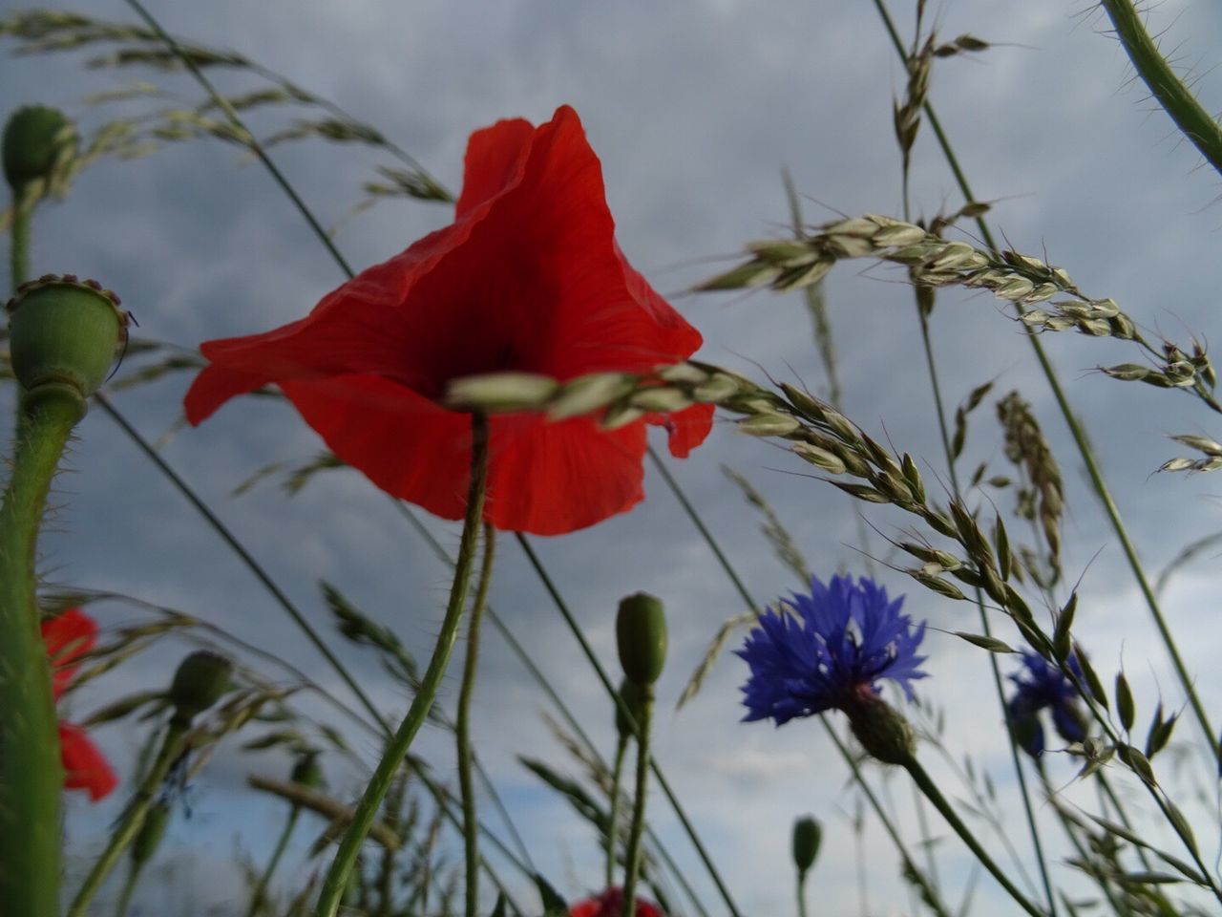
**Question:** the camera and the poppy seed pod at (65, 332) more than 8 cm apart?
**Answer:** yes

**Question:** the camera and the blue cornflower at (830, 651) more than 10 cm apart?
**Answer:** yes

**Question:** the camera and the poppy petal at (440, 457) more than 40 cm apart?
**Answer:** no

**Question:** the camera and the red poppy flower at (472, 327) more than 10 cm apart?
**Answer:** yes

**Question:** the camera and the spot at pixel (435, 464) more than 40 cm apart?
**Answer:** no

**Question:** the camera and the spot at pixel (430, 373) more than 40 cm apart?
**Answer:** no

